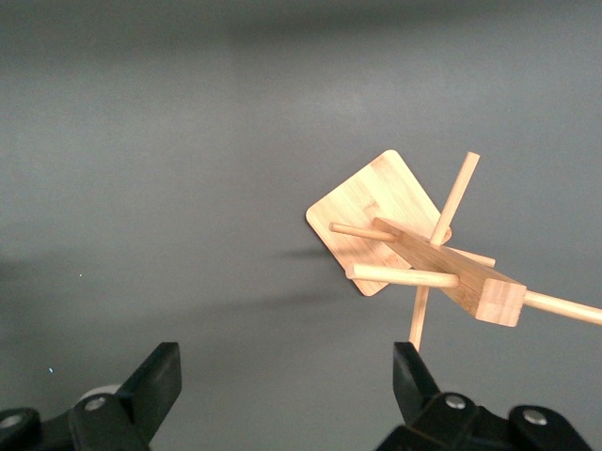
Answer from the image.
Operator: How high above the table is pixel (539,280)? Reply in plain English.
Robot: It's 0.0 cm up.
